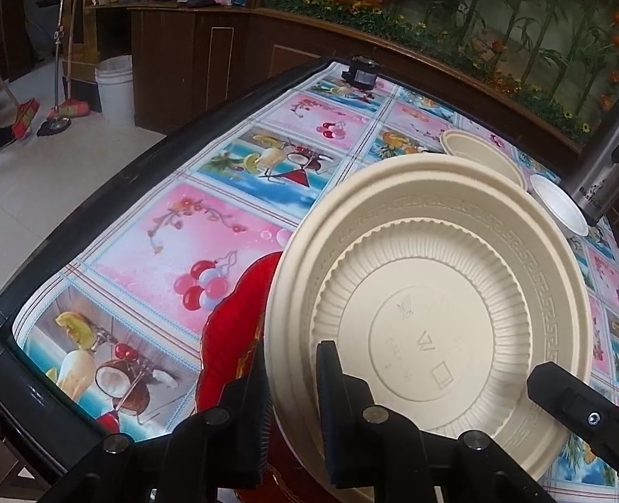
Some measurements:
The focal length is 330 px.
**Question:** Which is the more faraway one, the surface at (x=216, y=340) or the surface at (x=472, y=80)?
**Answer:** the surface at (x=472, y=80)

**Question:** Which one is more distant from the lens: the surface at (x=394, y=183) or the surface at (x=512, y=103)?
**Answer:** the surface at (x=512, y=103)

**Question:** which is deeper the surface at (x=305, y=398) or the surface at (x=480, y=17)
**Answer:** the surface at (x=480, y=17)

**Question:** Please determine how far apart the surface at (x=294, y=443) and the surface at (x=472, y=80) are. (in centimetres)
**Answer:** 143.7 centimeters

**Question:** How much distance separates the camera from the surface at (x=294, y=443) (centimetres)?
**Answer:** 9.5 centimeters

**Question:** how far between the surface at (x=216, y=340) and the surface at (x=512, y=103)
(in centimetres)
**Answer:** 146.4 centimeters

